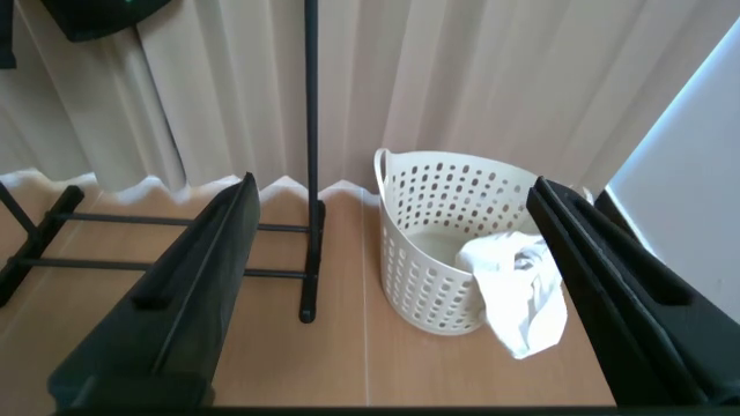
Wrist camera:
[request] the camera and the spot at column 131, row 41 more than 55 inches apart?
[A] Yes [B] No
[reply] B
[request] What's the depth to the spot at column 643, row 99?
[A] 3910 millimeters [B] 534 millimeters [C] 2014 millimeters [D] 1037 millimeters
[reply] D
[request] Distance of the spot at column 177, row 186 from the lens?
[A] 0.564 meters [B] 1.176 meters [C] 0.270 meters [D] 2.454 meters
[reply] B
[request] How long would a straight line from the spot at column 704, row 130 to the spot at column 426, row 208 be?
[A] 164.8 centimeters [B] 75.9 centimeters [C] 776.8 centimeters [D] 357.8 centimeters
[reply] B
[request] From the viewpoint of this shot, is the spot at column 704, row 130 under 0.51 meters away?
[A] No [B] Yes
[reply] A
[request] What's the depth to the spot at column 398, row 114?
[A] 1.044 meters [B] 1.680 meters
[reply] A
